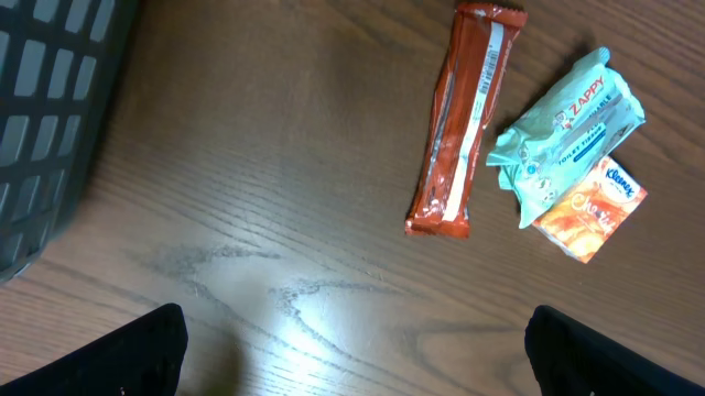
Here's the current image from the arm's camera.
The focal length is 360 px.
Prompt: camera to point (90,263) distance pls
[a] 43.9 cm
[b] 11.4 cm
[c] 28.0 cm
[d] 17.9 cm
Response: c

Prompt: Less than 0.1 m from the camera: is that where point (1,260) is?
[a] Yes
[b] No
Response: b

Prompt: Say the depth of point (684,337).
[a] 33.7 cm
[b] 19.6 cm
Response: a

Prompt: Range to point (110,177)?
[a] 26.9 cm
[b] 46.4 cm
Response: a

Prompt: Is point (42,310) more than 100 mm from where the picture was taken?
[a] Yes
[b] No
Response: a

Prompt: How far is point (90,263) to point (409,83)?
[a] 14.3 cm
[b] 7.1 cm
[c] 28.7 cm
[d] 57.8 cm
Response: c

